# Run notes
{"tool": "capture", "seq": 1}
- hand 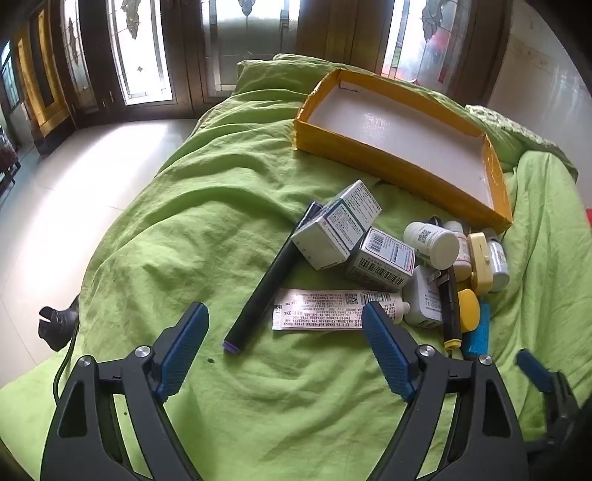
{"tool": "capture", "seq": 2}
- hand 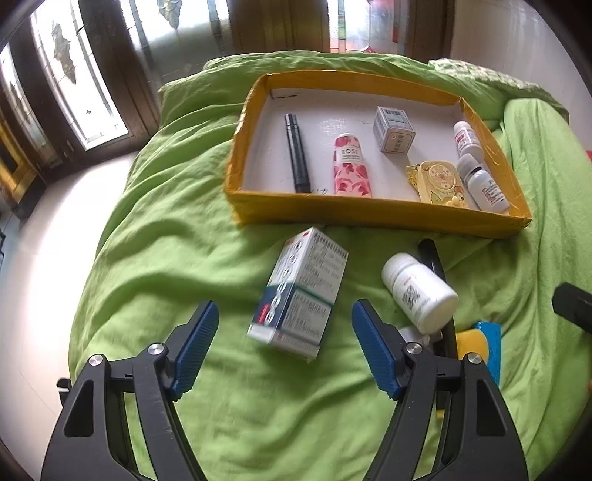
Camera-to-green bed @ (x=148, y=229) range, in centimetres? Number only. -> 18.3
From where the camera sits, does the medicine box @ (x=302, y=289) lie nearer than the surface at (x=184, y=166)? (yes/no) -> yes
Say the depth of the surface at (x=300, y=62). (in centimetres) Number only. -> 27.6
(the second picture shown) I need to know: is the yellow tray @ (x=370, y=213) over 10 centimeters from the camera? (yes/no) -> yes
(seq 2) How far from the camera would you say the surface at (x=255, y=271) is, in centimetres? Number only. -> 16.0
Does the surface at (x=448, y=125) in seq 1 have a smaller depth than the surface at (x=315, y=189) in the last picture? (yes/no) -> no
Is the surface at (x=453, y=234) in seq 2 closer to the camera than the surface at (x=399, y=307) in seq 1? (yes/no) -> no
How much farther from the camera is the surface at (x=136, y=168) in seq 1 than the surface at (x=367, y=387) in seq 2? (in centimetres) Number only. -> 85.1
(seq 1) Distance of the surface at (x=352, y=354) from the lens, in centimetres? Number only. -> 14.5
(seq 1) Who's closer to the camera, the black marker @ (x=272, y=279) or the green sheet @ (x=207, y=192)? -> black marker
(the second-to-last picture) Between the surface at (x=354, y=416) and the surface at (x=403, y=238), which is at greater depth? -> surface at (x=403, y=238)
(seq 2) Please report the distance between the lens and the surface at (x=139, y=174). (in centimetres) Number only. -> 22.0
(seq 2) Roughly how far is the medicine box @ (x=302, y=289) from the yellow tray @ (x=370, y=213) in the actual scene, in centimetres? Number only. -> 8.1
